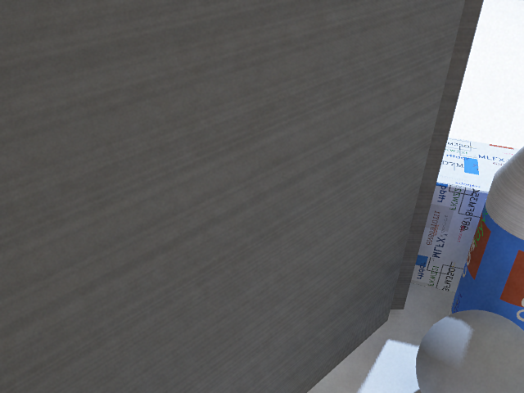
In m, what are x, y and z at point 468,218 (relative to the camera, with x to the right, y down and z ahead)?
(0.118, 0.012, 0.318)

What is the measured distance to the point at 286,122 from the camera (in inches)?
6.77

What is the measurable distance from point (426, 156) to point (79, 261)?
0.182 metres

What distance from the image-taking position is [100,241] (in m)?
0.137

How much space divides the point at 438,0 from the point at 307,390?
0.191m

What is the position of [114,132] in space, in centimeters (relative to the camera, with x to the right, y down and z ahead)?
(-3.4, -1.5, 12.6)

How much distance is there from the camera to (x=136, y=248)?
0.147m

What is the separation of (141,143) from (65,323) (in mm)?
50

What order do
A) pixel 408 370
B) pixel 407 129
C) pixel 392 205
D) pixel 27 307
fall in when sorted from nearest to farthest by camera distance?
1. pixel 27 307
2. pixel 407 129
3. pixel 392 205
4. pixel 408 370

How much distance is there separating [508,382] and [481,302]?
5.6cm

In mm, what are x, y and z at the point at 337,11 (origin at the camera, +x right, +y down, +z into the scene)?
(23, -56, 167)

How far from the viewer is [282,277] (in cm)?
21.2

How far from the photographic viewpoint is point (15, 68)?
0.104 meters

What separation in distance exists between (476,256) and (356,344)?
79 mm

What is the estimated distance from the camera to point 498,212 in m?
0.261

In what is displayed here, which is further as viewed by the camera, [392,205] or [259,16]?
[392,205]

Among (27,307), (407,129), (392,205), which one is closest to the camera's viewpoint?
(27,307)

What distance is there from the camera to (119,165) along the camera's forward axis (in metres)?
0.132

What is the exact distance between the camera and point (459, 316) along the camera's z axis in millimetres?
259

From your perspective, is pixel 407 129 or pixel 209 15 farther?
pixel 407 129

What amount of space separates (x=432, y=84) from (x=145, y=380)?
164 millimetres

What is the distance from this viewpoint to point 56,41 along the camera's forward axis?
0.107 m

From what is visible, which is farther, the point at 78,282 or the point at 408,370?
the point at 408,370
